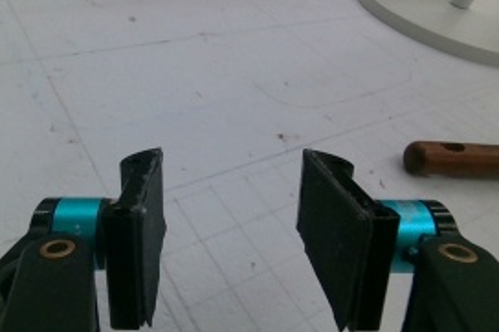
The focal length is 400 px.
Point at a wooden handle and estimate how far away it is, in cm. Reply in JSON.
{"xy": [433, 158], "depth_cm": 21.4}
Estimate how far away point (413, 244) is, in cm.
7.7
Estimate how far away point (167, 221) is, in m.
0.177
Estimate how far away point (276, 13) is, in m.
0.354
